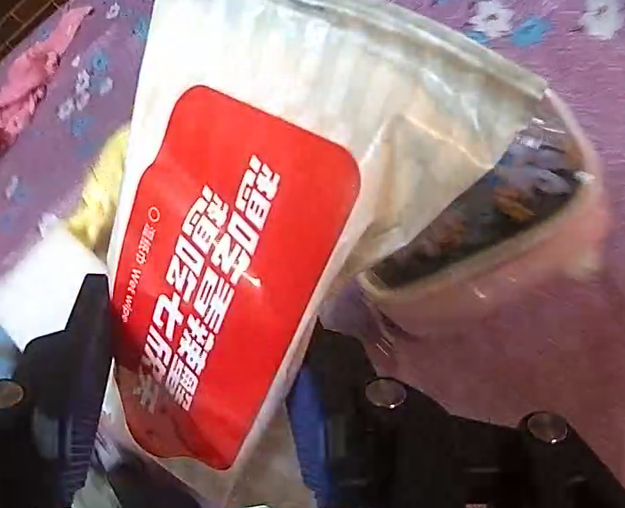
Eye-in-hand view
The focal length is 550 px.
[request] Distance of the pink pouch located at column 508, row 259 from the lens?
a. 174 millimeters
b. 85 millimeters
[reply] a.
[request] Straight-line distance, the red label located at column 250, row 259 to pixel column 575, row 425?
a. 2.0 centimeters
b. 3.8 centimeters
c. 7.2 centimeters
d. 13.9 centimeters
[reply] d.
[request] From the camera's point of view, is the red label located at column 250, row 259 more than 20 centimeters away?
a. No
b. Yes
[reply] a.
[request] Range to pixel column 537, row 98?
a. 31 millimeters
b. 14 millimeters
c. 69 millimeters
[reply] c.
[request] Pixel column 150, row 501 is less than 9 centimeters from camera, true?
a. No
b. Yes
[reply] a.
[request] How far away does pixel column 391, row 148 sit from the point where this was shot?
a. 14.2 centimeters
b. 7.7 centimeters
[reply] b.
